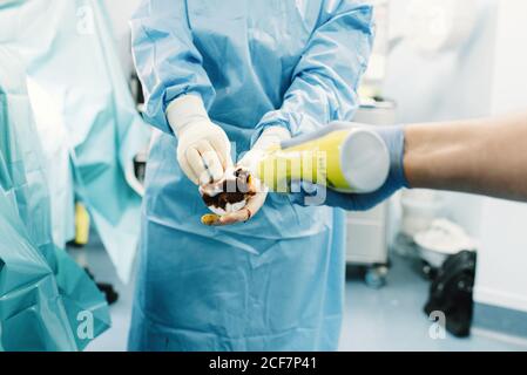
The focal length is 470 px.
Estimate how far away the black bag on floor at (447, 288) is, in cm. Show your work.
Endpoints: (464, 250), (458, 337)
Actual span ≈ 33.0 cm
Span in pixels = √((464 − 458)² + (337 − 250)²) = 87 px
Depth = focal length × actual span ÷ span in pixels = 470 × 33.0 ÷ 87 = 178.3 cm
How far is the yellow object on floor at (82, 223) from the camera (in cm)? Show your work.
Endpoints: (81, 202), (81, 245)
Actual span ≈ 19.6 cm
Span in pixels = 245 − 202 = 43 px
Depth = focal length × actual span ÷ span in pixels = 470 × 19.6 ÷ 43 = 214.2 cm
